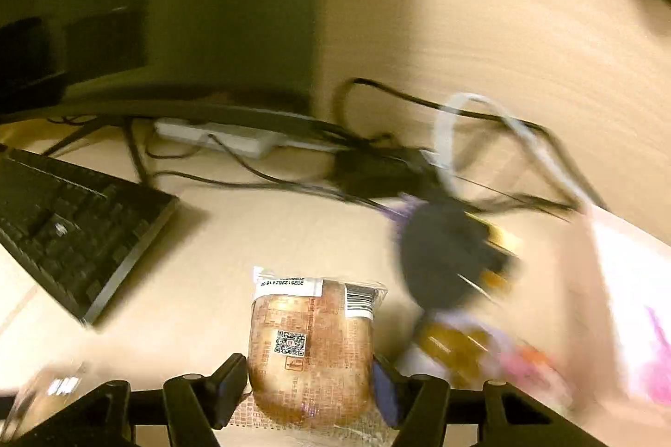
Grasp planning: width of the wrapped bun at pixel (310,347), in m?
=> It's about 0.049 m across.
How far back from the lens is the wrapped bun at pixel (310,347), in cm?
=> Estimated at 13.1 cm.
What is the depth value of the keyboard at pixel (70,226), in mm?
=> Maybe 269 mm.
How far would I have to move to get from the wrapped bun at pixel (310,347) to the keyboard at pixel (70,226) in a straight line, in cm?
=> It comes to 27.1 cm.
